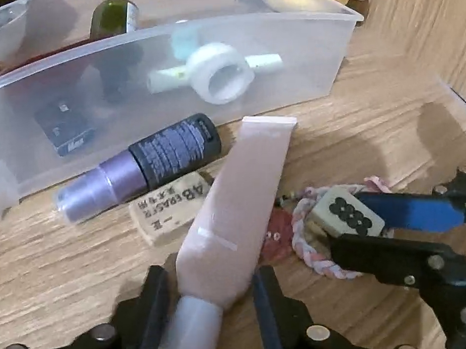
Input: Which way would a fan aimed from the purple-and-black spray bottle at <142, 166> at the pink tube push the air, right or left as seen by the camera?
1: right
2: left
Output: 1
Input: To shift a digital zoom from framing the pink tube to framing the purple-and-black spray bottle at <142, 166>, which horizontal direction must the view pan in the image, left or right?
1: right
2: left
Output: 2
